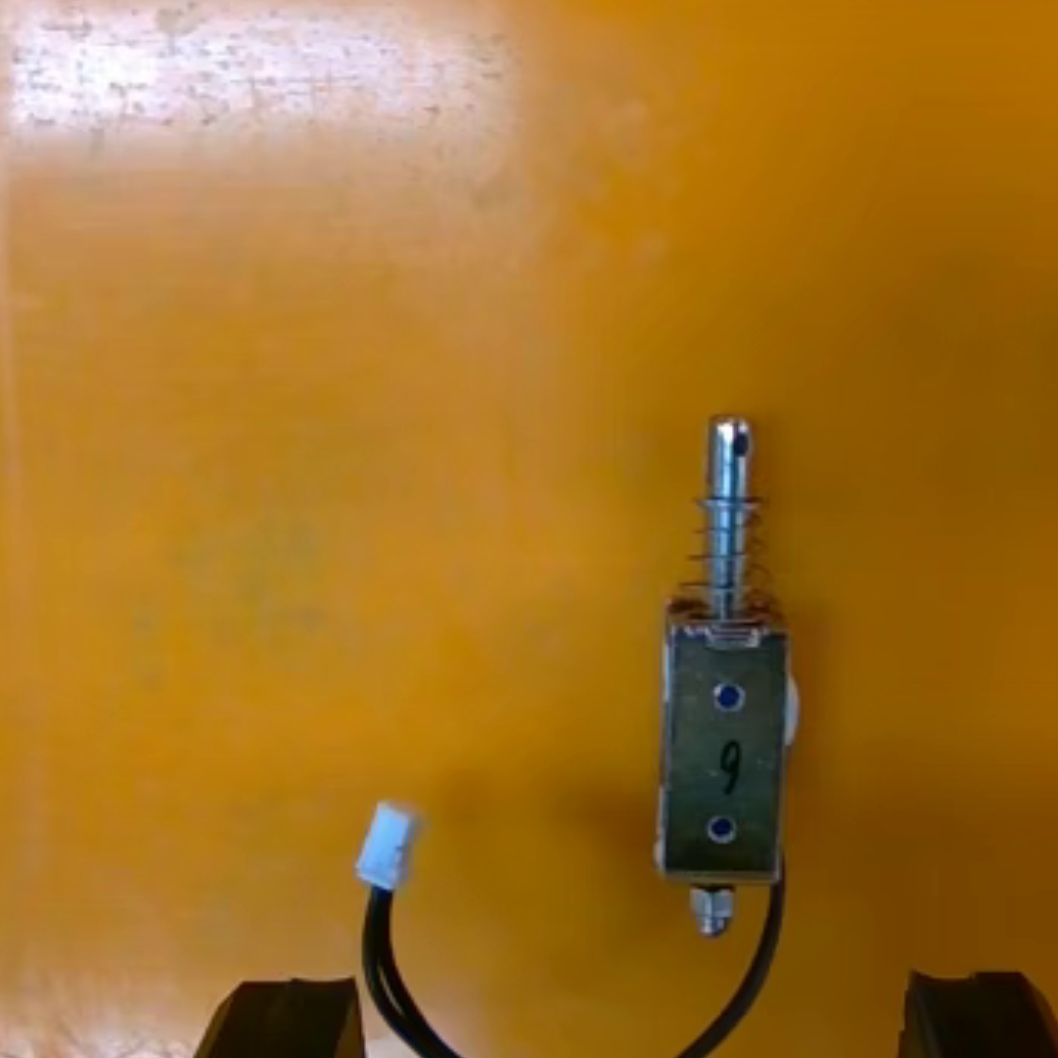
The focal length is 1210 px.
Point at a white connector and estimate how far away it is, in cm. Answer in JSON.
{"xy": [387, 847], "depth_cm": 15.1}
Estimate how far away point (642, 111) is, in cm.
13.9
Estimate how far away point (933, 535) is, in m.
0.15
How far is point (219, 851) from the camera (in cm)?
15.2
